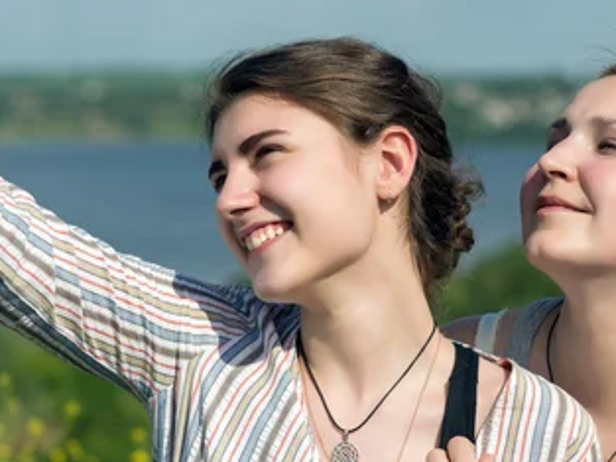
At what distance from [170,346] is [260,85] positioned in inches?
15.6

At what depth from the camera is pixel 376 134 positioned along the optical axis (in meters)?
2.29

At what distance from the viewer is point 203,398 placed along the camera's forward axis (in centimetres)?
222

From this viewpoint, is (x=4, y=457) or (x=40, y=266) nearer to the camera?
(x=40, y=266)

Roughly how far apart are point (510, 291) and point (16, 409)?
2.33m

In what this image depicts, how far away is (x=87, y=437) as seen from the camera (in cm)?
479

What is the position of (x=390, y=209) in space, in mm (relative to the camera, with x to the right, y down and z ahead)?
(121, -32, 2336)

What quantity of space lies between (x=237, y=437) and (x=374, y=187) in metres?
0.41

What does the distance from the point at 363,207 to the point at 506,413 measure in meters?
0.35

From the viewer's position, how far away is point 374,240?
7.53ft

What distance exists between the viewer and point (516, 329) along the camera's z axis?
2.76 meters

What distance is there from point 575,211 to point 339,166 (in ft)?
1.51

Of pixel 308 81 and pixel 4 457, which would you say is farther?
pixel 4 457

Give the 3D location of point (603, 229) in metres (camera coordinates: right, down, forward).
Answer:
(0.45, 0.00, 2.47)

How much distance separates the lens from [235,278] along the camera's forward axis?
29.1 ft

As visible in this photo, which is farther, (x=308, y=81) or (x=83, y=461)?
(x=83, y=461)

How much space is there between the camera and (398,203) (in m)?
2.35

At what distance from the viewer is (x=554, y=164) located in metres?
2.50

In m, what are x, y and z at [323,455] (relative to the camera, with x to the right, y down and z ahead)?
(0.02, 0.31, 2.21)

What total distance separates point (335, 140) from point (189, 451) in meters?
0.48

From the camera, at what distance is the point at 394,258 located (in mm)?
2326
